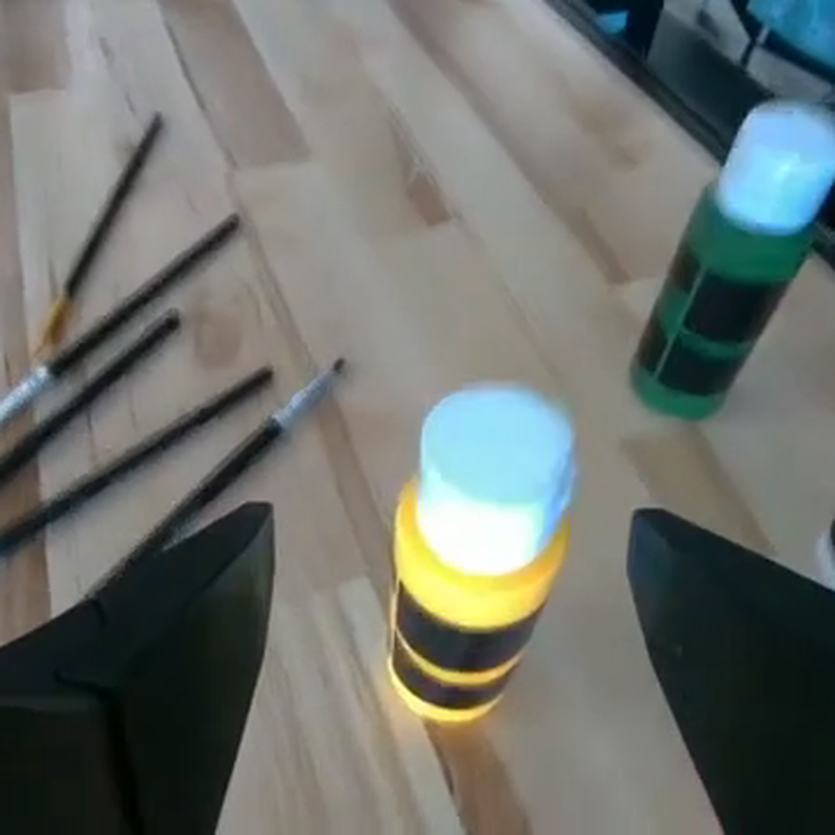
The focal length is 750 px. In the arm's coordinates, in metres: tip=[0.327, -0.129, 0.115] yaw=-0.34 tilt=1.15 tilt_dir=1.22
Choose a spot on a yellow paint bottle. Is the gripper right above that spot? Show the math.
Yellow paint bottle: pixel (483, 557)
Where the gripper would land: (423, 804)
Gap right in the image ≈ 0.006 m
Gap up in the image ≈ 0.013 m
Image right, in the arm's axes = (cos(yaw), sin(yaw)) = (cos(-0.34), sin(-0.34)) = (0.943, -0.333)
Image up, in the arm's axes = (-sin(yaw), cos(yaw)) = (0.333, 0.943)
Move = gap right × image right + gap up × image up = 0.006 × (0.943, -0.333) + 0.013 × (0.333, 0.943) = (0.010, 0.010) m
Goal = tip + move = (0.327, -0.129) + (0.010, 0.010) = (0.337, -0.119) m
Length of the move = √(0.010² + 0.010²) = 0.014 m
Lined up (within 0.02 m)? 0.014 < 0.02, so yes
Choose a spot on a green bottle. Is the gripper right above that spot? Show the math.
Green bottle: pixel (734, 265)
Where the gripper would land: (423, 804)
Gap right in the image ≈ 0.086 m
Gap up in the image ≈ 0.115 m
Image right, in the arm's axes = (cos(yaw), sin(yaw)) = (cos(-0.34), sin(-0.34)) = (0.943, -0.333)
Image up, in the arm's axes = (-sin(yaw), cos(yaw)) = (0.333, 0.943)
Move = gap right × image right + gap up × image up = 0.086 × (0.943, -0.333) + 0.115 × (0.333, 0.943) = (0.119, 0.080) m
Goal = tip + move = (0.327, -0.129) + (0.119, 0.080) = (0.446, -0.049) m
Length of the move = √(0.119² + 0.080²) = 0.143 m
Lined up (within 0.02 m)? 0.143 ≥ 0.02, so no
